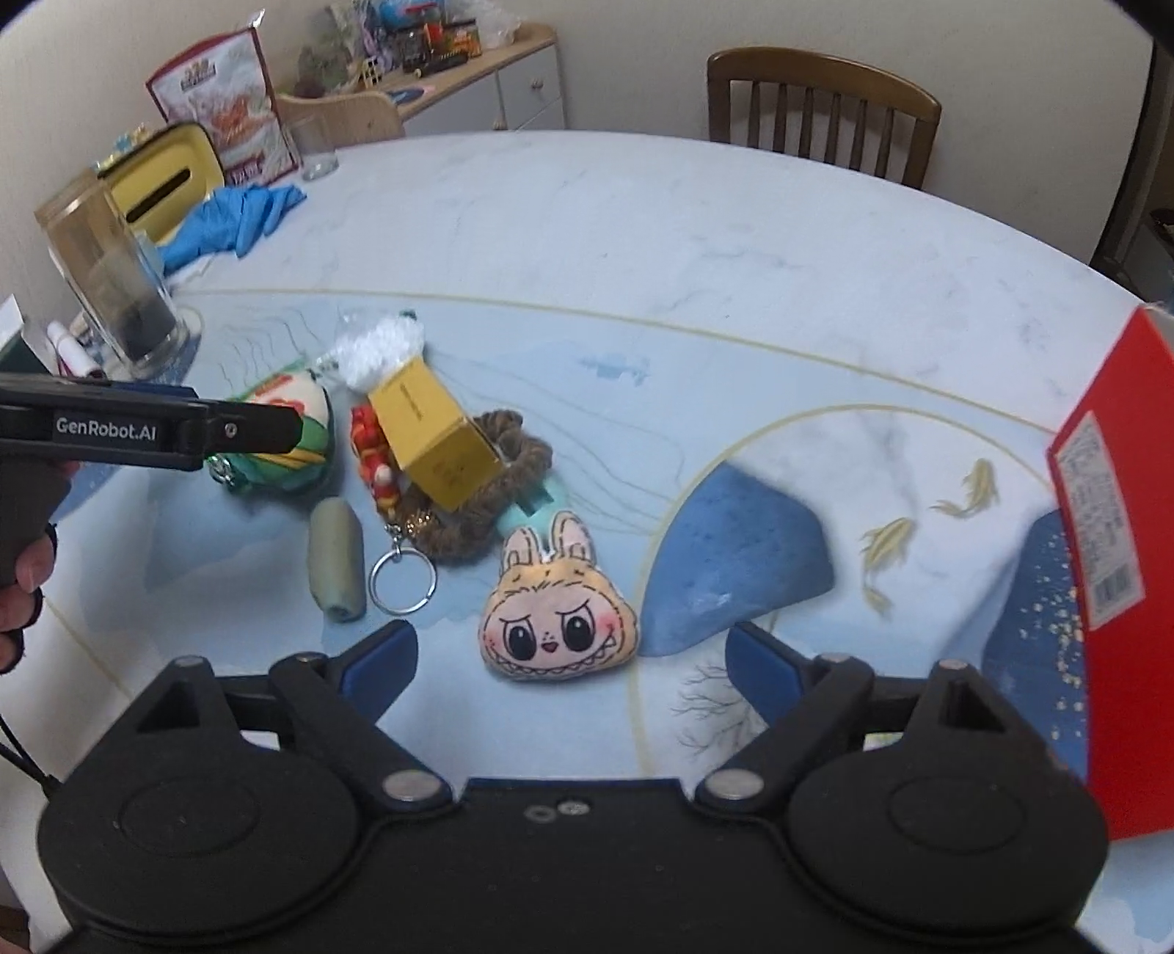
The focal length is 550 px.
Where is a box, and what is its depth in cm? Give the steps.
Position in the image: (438, 445)
Edge pixels: (398, 463), (463, 411)
Span in pixels = sqrt((463 - 398)^2 + (463 - 411)^2) = 83 px
Physical span ≈ 3.1 cm
Distance = focal length * physical span / span in pixels = 550 * 3.1 / 83 = 20.5 cm
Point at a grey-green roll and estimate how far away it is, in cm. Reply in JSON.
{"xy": [336, 531], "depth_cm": 20.9}
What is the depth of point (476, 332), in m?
0.30
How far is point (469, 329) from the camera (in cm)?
30.4
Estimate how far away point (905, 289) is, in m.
0.30
